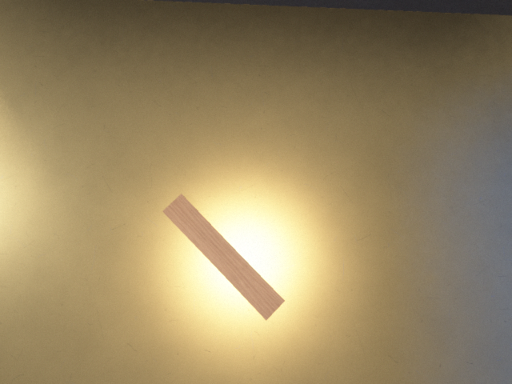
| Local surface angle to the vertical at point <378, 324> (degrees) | 90 |
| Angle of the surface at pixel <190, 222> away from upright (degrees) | 90 |
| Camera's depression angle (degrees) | 79 |
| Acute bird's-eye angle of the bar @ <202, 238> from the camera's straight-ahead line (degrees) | 46 |
